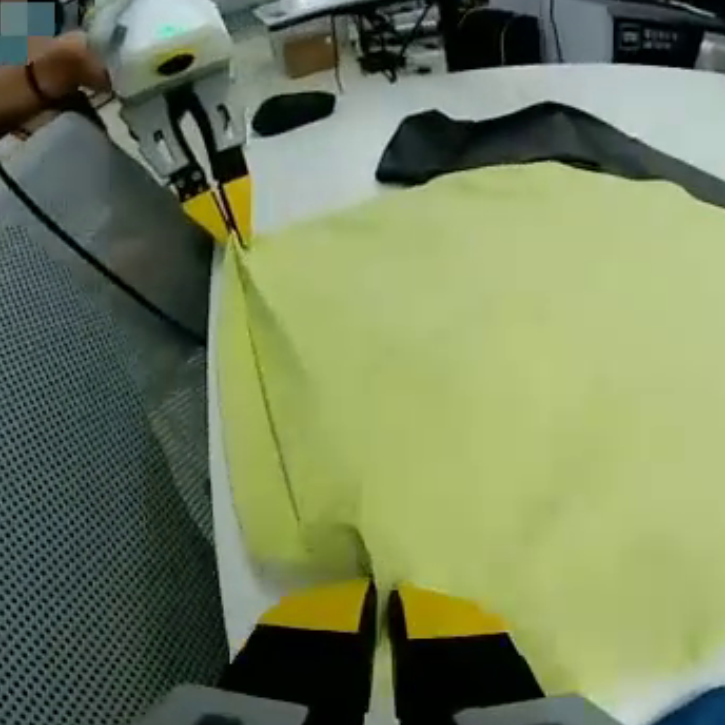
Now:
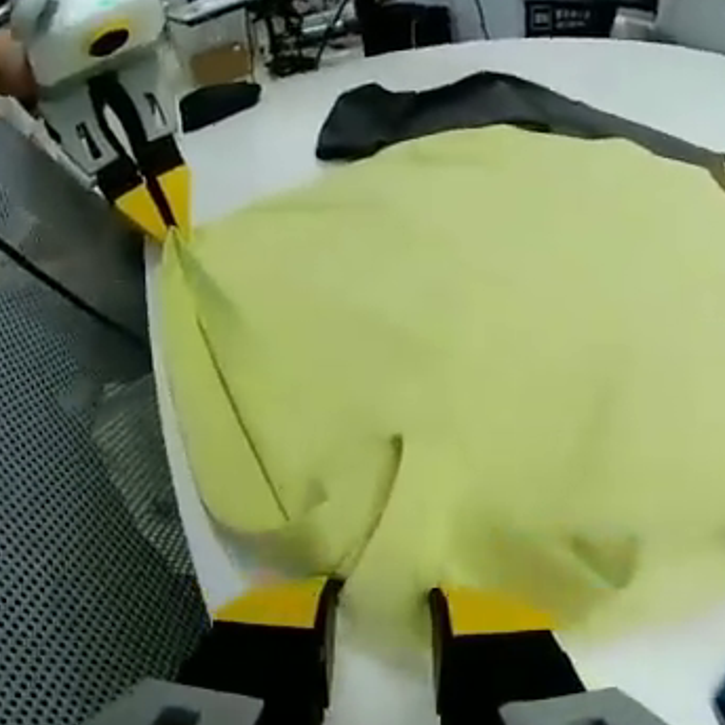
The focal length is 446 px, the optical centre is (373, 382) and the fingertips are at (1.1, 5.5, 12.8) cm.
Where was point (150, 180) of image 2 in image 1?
[217, 186]
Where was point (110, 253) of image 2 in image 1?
[182, 247]
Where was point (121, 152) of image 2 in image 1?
[191, 159]
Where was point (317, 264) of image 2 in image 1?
[357, 285]
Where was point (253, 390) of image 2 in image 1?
[289, 401]
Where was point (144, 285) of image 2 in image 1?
[209, 281]
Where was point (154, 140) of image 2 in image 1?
[223, 150]
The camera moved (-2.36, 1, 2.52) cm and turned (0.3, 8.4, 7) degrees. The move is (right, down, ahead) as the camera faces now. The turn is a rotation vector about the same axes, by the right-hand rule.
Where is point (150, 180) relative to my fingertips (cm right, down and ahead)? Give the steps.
In image 1: (217, 186)
Lens distortion: too large to triangulate
Depth ~ 21.8 cm
Right of the camera ~ -13.1 cm
Down from the camera ~ -11.9 cm
Offset = (right, down, depth) - fingertips = (-13.1, -11.9, 21.8) - (1.1, 5.5, 12.8) = (-14.2, -17.4, 9.0) cm
Between the fingers? no
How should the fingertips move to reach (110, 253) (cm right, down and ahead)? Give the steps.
In image 1: (182, 247)
Lens distortion: too large to triangulate
Depth ~ 23.8 cm
Right of the camera ~ -16.7 cm
Down from the camera ~ -8.2 cm
Offset = (right, down, depth) - fingertips = (-16.7, -8.2, 23.8) - (1.1, 5.5, 12.8) = (-17.8, -13.7, 11.0) cm
Between the fingers? no
